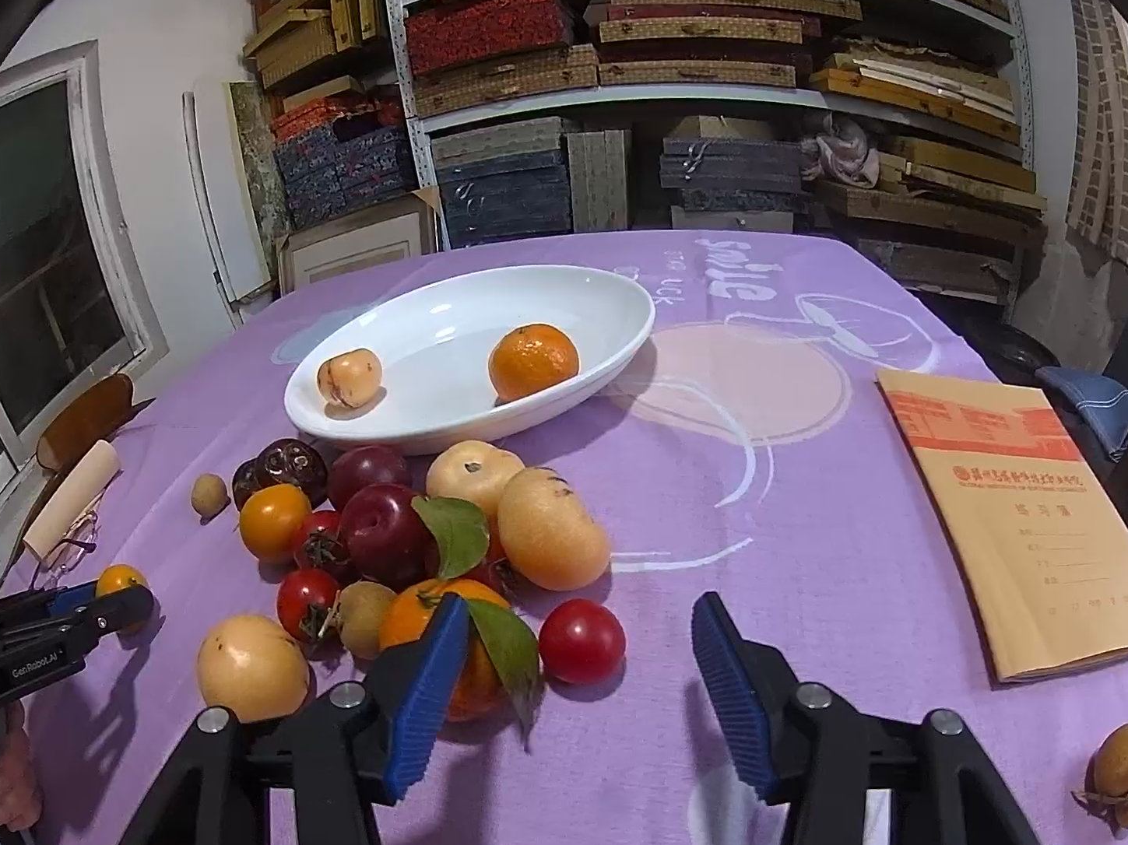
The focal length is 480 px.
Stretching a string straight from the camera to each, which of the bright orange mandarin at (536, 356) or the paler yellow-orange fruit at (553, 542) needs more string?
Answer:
the bright orange mandarin
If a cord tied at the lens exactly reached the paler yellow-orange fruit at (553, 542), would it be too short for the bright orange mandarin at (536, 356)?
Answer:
yes
